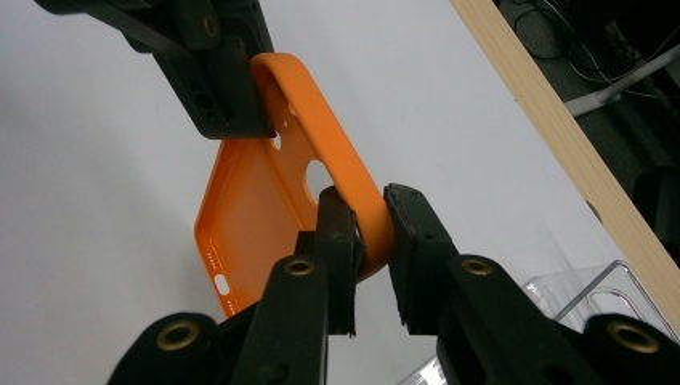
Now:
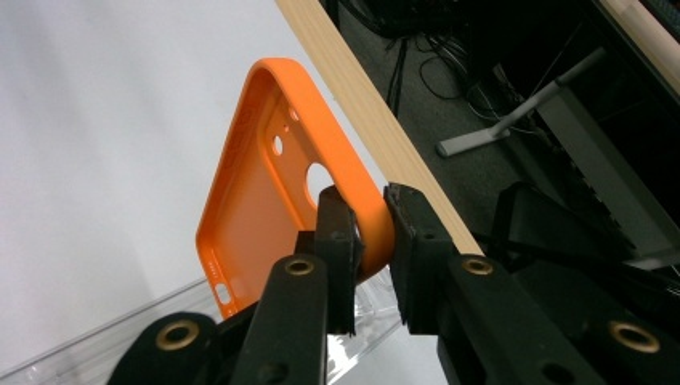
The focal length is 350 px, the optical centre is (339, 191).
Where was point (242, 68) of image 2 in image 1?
[417, 68]
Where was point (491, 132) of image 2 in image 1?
[599, 97]
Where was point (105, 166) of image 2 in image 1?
hidden
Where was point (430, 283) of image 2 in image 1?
on the gripper
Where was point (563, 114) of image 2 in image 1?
out of view
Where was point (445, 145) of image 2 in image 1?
hidden
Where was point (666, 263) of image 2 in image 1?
out of view
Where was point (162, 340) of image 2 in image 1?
on the gripper
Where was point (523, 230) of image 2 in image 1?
[671, 224]
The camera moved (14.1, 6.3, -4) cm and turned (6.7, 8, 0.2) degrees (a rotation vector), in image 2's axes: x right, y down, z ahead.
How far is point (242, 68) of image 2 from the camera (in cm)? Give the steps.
Match in image 1: (417, 68)
Lens distortion: small
Corrected for the turn = (417, 68) rotated by (-6.7, -8, -0.2) degrees = (365, 114)
Disparity in x = 365 - 242 = 123 px
Pixels from centre = 365 - 339 = 26 px
Depth = (focal length · move right - pixels from centre · move ahead) / disparity = (350 · 14.1 - 26 · (-4)) / 123 = (4935 - (-104)) / 123 = 5039 / 123 = 41.0 cm
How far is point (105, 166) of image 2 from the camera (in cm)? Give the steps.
Match in image 1: hidden, so can't triangulate
Depth ≈ 29.8 cm
